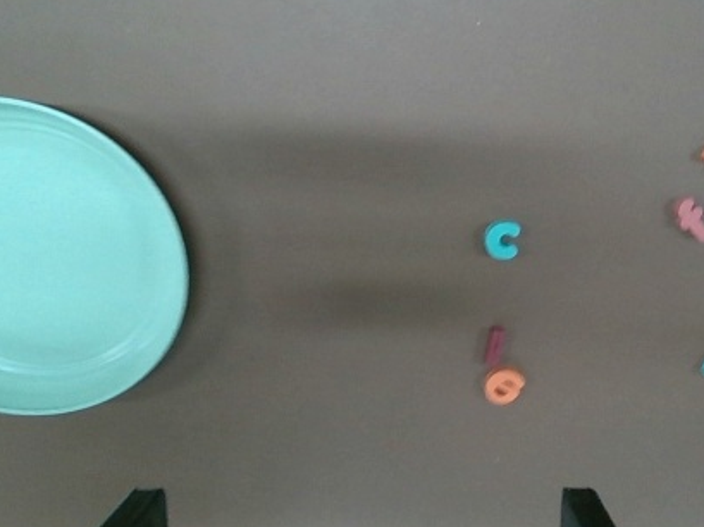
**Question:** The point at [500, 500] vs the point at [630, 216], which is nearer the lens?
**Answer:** point at [630, 216]

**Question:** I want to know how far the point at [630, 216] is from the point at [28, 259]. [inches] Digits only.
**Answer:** 15.1

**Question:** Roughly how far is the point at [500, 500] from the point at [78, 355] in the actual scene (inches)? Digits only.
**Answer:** 12.4

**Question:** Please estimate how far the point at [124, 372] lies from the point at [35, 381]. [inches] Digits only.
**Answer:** 2.4

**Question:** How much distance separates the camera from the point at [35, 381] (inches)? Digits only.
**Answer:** 17.5

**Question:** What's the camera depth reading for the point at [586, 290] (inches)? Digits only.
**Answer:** 17.4

